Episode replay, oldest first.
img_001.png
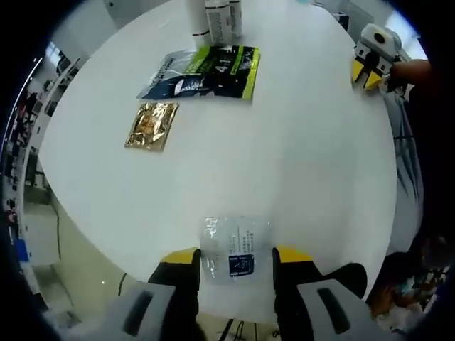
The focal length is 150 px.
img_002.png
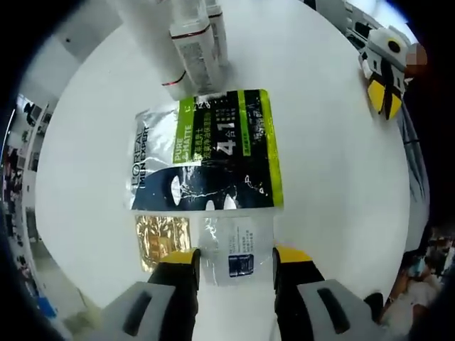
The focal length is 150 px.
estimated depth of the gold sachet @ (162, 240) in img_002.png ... 12.5 centimeters.
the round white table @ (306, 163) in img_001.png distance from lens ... 13.7 centimeters.
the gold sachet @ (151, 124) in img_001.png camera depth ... 15.2 centimeters.
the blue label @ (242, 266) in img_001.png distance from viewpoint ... 12.3 centimeters.
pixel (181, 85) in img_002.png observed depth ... 12.2 centimeters.
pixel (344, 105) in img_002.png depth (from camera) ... 13.8 centimeters.
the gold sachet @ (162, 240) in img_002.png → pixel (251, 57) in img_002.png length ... 24.5 centimeters.
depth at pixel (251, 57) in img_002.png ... 15.5 centimeters.
